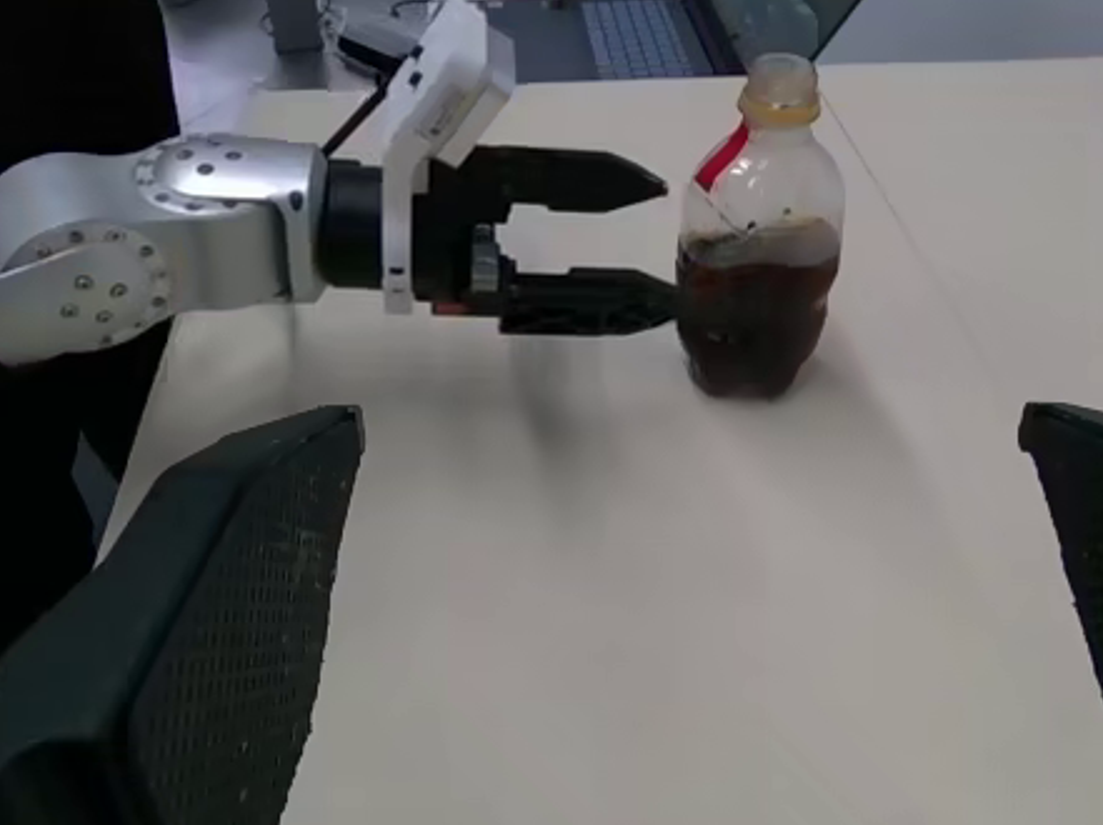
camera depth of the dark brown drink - 40.3 cm.
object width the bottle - 6.3 cm.
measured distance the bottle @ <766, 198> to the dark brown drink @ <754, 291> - 4.0 cm.
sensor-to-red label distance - 38.9 cm.
